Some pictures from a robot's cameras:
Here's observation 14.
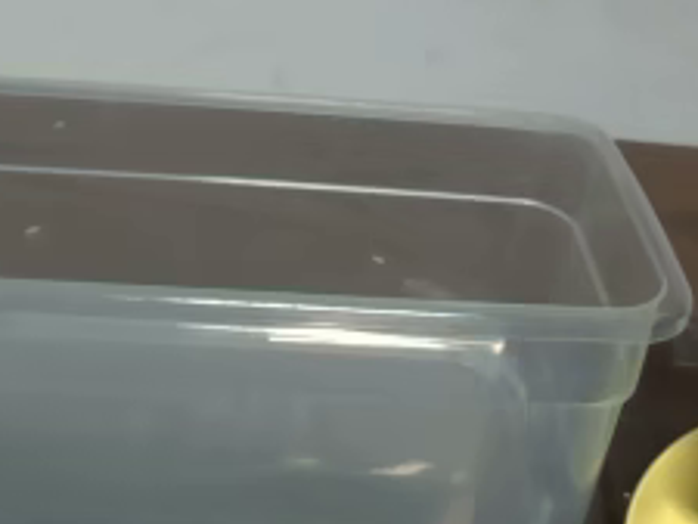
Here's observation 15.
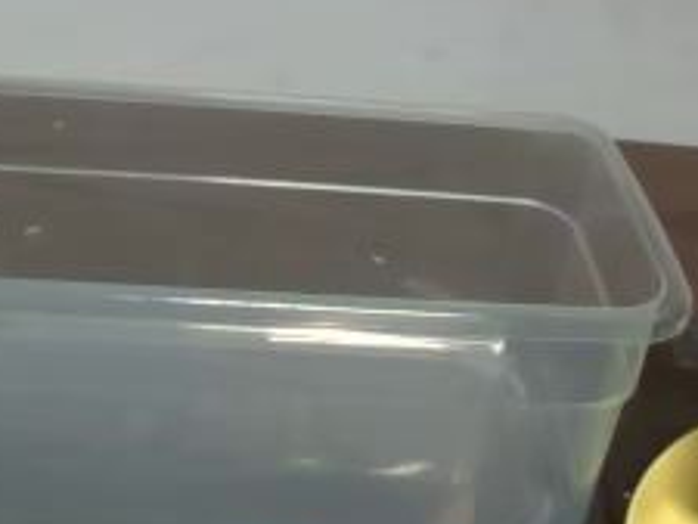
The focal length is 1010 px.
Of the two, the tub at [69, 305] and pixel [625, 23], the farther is pixel [625, 23].
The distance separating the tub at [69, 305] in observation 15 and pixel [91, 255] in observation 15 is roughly 15.5 cm.
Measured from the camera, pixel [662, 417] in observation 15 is 37.9 cm away.
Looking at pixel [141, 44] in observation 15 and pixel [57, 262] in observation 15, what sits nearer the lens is pixel [57, 262] in observation 15.
